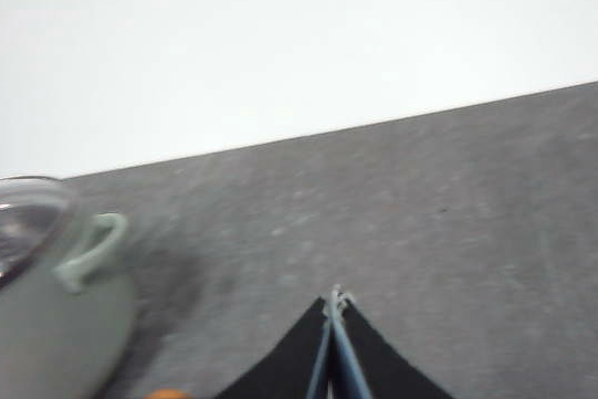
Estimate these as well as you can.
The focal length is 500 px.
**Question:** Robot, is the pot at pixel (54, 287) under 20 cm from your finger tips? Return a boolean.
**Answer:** false

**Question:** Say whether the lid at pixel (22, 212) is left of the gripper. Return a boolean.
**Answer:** true

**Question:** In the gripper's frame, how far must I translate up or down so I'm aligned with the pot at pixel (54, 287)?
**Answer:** The TCP, moving up or down in gripper coordinates to center on the pot at pixel (54, 287), needs to go 10.3 cm down.

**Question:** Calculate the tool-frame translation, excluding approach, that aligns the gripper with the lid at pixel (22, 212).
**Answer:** The sideways and vertical offset from the gripper's axis to the lid at pixel (22, 212) is 28.5 cm left and 9.4 cm down.

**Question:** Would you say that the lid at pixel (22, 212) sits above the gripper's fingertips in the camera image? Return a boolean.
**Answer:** True.

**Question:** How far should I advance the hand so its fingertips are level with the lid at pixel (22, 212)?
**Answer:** Ignoring sideways offset, the lid at pixel (22, 212) is ahead of the fingertips along the gripper's pointing direction by 31.0 cm.

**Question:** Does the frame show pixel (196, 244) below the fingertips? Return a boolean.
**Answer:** False.

